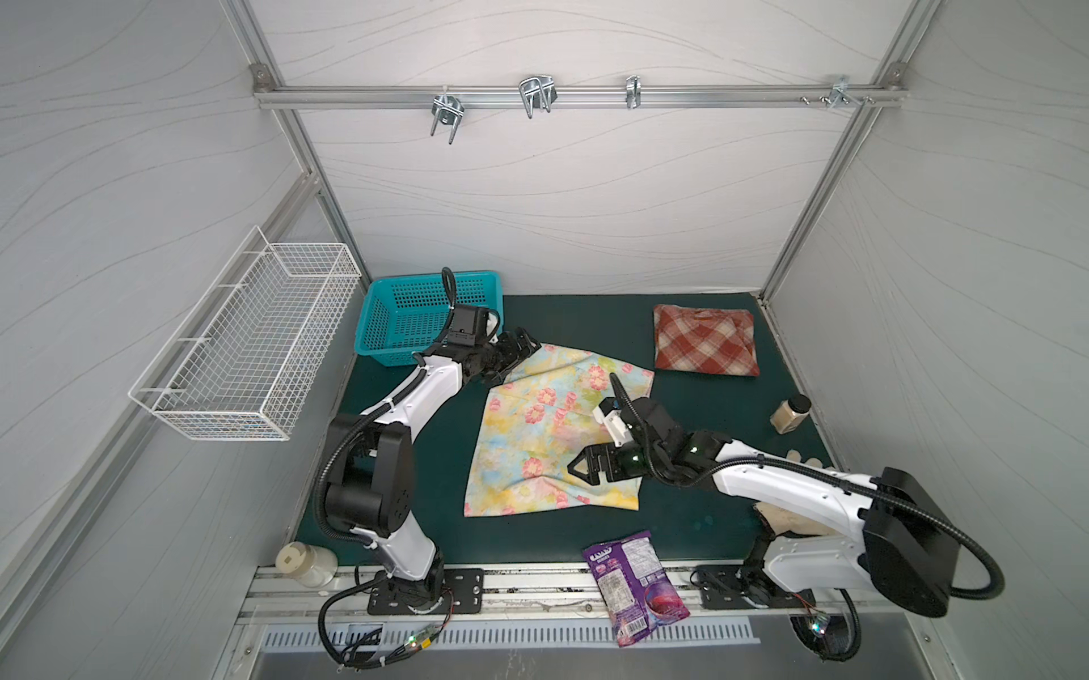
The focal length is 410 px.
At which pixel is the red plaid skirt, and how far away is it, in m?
(707, 339), 1.107 m
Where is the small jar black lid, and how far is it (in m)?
(792, 412), 0.901 m
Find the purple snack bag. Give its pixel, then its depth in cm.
(638, 593), 72.5 cm
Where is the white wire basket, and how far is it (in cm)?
(249, 357), 70.1 cm
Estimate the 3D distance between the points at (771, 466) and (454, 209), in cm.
88.5
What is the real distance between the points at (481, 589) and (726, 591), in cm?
44.5
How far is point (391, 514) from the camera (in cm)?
46.4
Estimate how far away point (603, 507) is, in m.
0.805
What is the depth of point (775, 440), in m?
0.971
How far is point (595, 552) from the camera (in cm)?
78.2
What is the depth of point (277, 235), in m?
0.799
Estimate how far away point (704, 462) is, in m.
0.584
